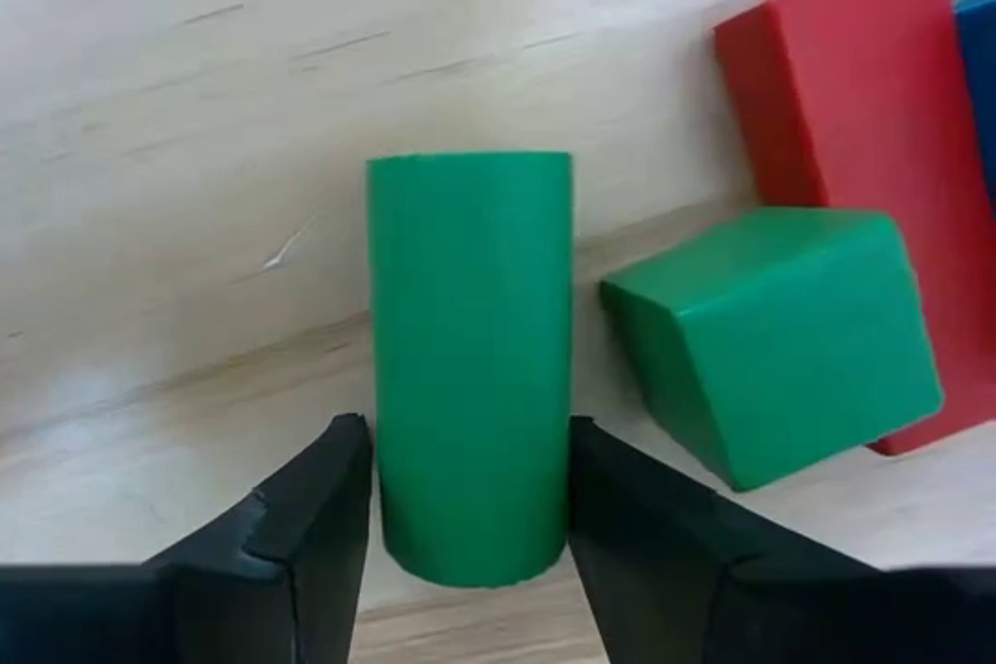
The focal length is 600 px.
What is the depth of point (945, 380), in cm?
9.1
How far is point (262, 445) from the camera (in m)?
0.109
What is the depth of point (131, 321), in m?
0.103
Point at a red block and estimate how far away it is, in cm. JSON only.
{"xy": [841, 67], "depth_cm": 8.1}
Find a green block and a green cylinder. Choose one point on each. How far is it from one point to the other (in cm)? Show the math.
Green block: pixel (768, 316), depth ≈ 7.6 cm
Green cylinder: pixel (469, 211), depth ≈ 7.6 cm
Gap across the image ≈ 4.0 cm
Depth gap = 7.6 - 7.6 = 0.0 cm
Total distance = sqrt(gap across the image^2 + depth gap^2) = sqrt(4.0^2 + 0.0^2) = 4.0 cm
